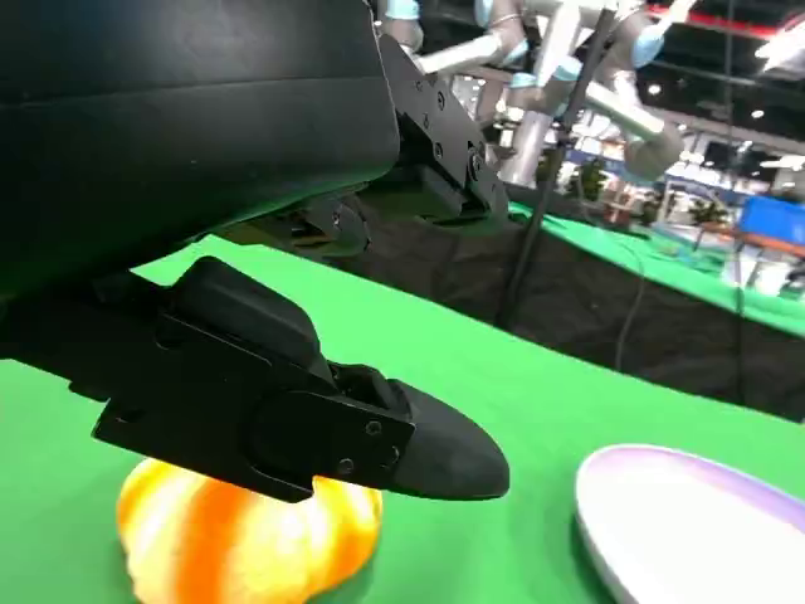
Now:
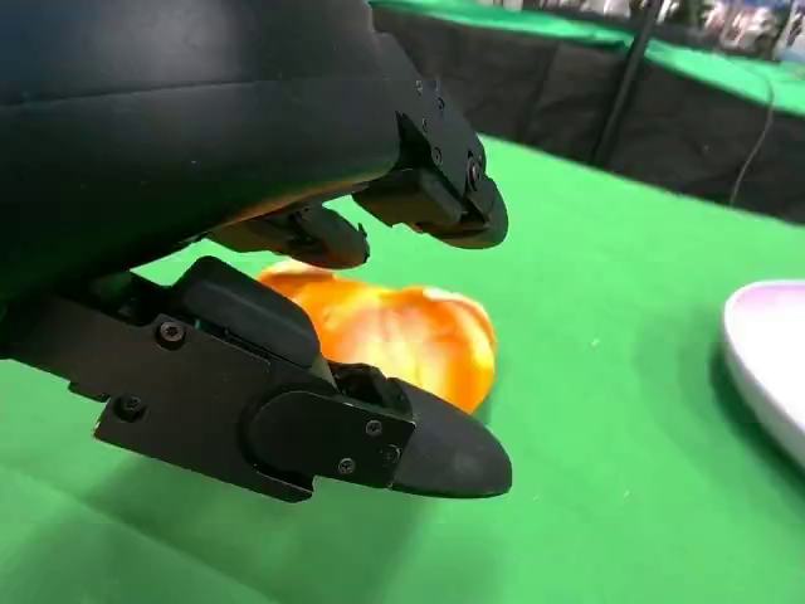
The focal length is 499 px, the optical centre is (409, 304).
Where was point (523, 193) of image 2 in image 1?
[428, 350]
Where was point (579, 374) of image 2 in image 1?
[455, 533]
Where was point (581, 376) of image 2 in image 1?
[457, 536]
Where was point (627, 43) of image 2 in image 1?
[526, 215]
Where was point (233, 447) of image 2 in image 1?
on the gripper
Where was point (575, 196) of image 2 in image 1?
[473, 355]
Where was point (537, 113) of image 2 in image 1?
[453, 266]
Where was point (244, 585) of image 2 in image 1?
out of view
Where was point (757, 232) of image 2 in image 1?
[625, 391]
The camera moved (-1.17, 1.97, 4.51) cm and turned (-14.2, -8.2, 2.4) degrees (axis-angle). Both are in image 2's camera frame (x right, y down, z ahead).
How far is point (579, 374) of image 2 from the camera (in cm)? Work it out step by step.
Same point in image 1: (455, 533)
Lens distortion: small
With the camera's turn undone = (455, 533) rotated by (14.2, 8.2, -2.4) degrees = (529, 396)
Shift in x = 529 - 579 = -50 px
Pixels from centre = 529 - 409 = 120 px
Depth = (focal length · move right - pixels from centre · move ahead) / shift = (499 · (-1.17) - 120 · 4.51) / (-50) = (-583.83 - 541.2) / (-50) = -1125.03 / (-50) = 22.5 cm
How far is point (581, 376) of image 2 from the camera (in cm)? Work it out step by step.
Same point in image 1: (457, 536)
Lens distortion: small
With the camera's turn undone = (457, 536) rotated by (14.2, 8.2, -2.4) degrees = (531, 399)
Shift in x = 531 - 581 = -50 px
Pixels from centre = 531 - 409 = 122 px
Depth = (focal length · move right - pixels from centre · move ahead) / shift = (499 · (-1.17) - 122 · 4.51) / (-50) = (-583.83 - 550.22) / (-50) = -1134.05 / (-50) = 22.7 cm
